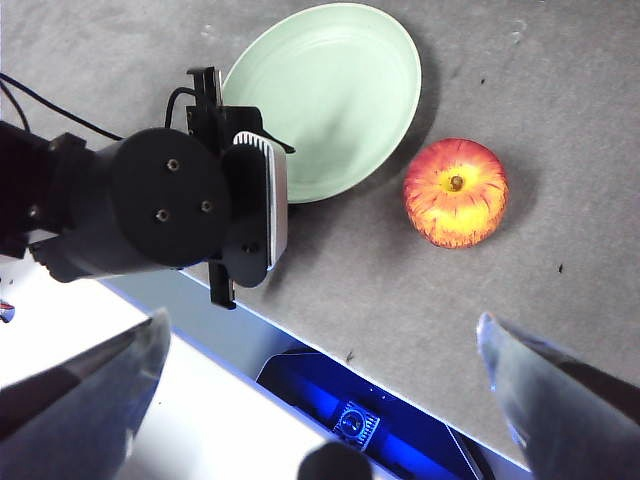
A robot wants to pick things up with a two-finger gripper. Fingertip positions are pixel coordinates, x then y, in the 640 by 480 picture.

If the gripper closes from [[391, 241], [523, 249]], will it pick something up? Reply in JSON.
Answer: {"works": false, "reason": "slips"}

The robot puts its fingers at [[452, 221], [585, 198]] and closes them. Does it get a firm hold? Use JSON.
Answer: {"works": false, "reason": "finger_hits_object"}

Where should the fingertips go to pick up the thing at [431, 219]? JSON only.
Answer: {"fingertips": [[394, 217], [522, 181]]}

